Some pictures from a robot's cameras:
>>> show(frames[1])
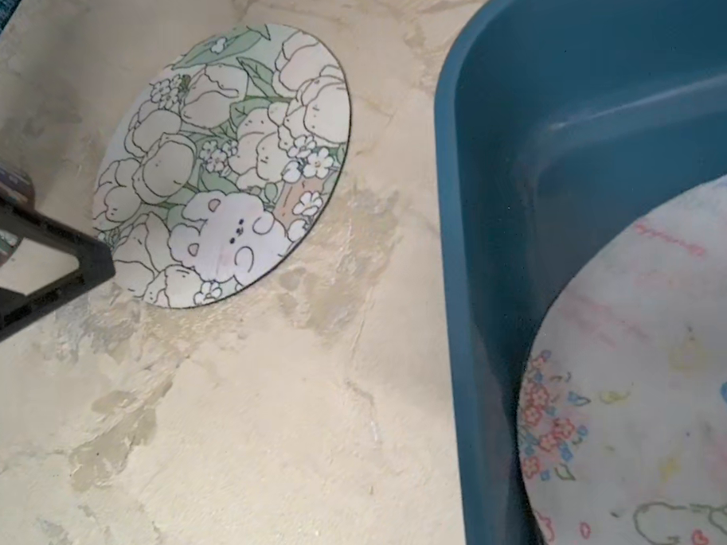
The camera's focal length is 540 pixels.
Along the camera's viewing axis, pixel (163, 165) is 350 mm out.
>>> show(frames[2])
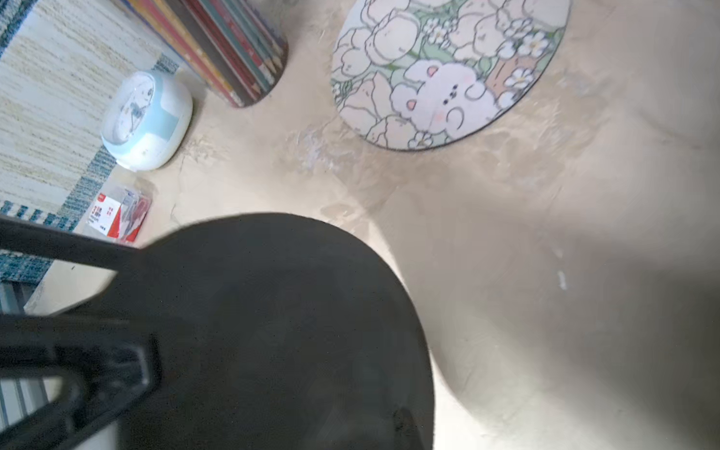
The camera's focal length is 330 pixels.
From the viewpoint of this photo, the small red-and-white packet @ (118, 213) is 345 mm away.
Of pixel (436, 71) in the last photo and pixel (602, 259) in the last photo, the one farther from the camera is pixel (436, 71) in the last photo.
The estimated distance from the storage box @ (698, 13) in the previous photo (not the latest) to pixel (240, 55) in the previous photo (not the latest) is 259 mm.
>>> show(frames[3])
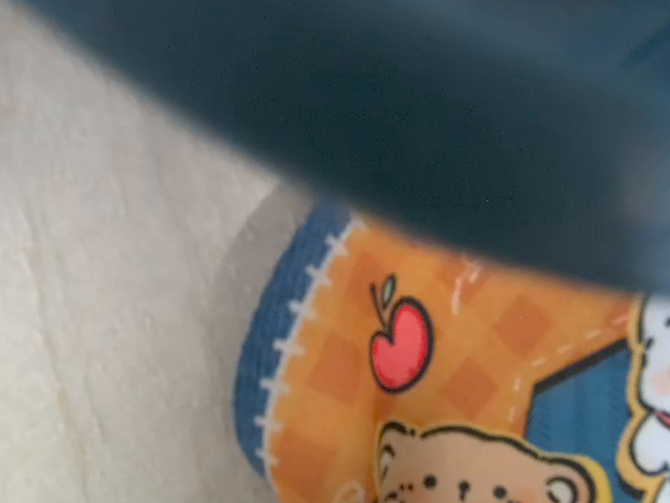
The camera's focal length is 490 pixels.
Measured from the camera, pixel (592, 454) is 89 mm away.
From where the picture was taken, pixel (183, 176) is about 89 mm away.
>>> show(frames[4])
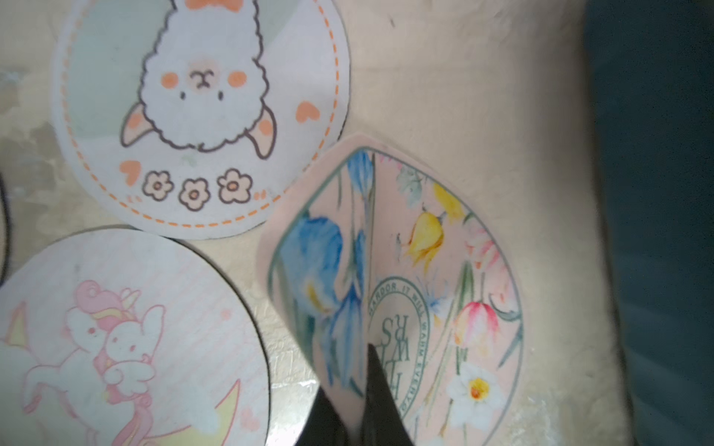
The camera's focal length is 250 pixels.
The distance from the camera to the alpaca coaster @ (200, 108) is 151 mm.
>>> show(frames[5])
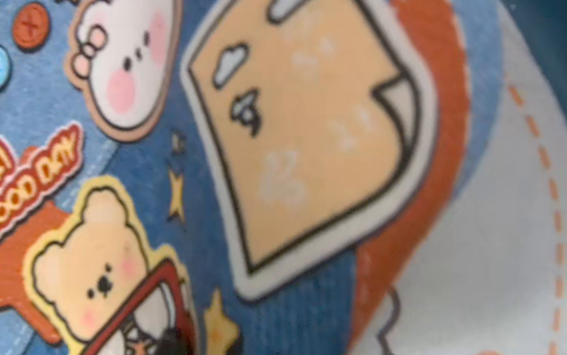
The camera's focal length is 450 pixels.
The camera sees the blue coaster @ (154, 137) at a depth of 108 mm.
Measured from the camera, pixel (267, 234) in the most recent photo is 69 mm away.
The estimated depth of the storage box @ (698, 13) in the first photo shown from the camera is 218 mm.
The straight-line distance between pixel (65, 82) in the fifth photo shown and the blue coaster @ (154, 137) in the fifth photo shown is 37 mm.
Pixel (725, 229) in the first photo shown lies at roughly 196 mm from the camera.
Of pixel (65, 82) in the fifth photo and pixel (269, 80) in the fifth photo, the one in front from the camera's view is pixel (269, 80) in the fifth photo.
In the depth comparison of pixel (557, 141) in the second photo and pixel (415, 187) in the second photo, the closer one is pixel (557, 141) in the second photo.
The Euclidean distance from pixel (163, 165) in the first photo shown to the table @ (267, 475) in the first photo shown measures 200 mm.
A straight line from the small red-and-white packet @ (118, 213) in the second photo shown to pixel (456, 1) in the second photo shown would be 355 mm long.
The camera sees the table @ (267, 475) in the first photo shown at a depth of 247 mm.
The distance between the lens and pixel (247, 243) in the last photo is 71 mm.
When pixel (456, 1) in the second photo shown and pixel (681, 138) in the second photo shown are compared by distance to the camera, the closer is pixel (681, 138) in the second photo shown.
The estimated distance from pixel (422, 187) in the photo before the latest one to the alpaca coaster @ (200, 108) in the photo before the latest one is 139 mm.
